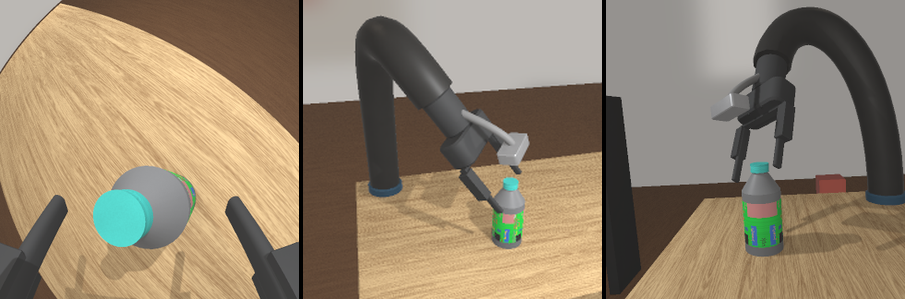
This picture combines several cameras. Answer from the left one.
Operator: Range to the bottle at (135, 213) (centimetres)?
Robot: 7.9
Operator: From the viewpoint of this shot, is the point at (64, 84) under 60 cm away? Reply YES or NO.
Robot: YES
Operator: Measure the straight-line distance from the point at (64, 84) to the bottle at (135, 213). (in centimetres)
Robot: 34.5
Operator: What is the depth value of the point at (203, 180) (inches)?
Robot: 8.1
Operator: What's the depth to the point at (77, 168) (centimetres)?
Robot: 26.9
